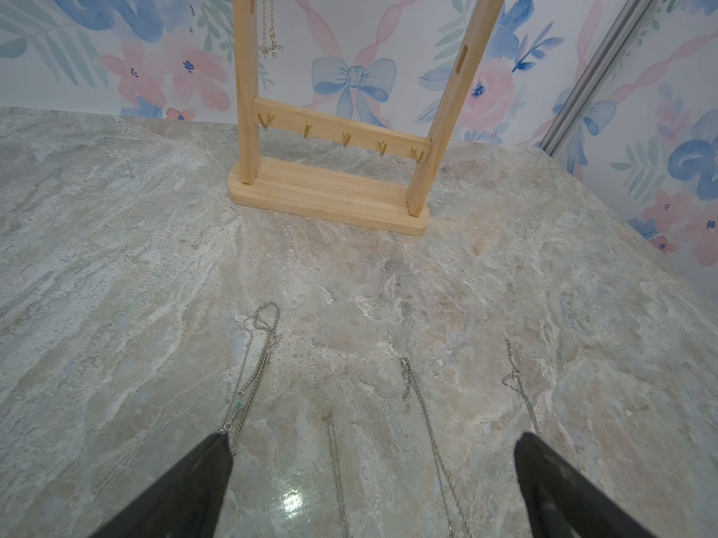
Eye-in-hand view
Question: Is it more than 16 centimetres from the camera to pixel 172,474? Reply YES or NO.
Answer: NO.

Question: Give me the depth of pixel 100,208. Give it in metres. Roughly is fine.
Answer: It's about 0.31 metres away.

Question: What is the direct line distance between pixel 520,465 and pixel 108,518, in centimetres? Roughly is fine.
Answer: Looks like 22 centimetres.

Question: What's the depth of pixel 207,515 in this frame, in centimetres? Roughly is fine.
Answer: It's roughly 8 centimetres from the lens.

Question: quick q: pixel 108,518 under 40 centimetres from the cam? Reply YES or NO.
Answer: YES.

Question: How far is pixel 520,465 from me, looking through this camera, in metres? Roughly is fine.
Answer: Roughly 0.09 metres.

